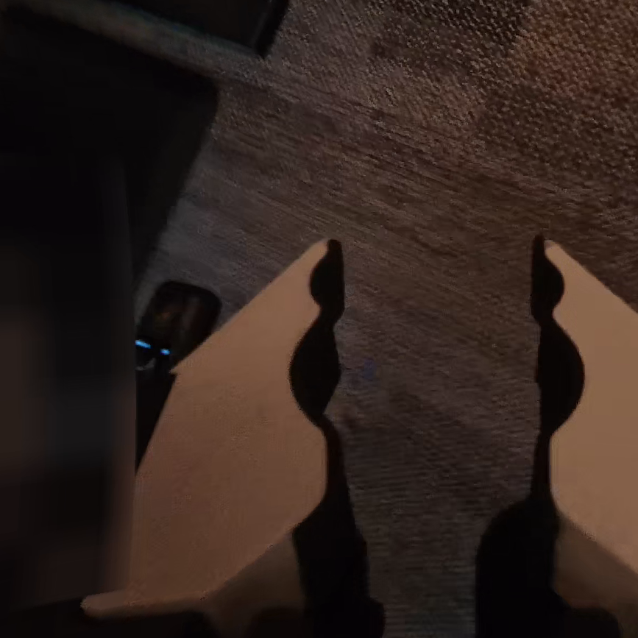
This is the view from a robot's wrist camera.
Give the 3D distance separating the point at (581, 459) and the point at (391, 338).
53.3 cm.
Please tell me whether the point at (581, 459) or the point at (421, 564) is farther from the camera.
The point at (421, 564).
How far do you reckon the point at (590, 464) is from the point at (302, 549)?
3.7 cm.
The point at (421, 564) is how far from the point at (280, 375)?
53.0 cm.
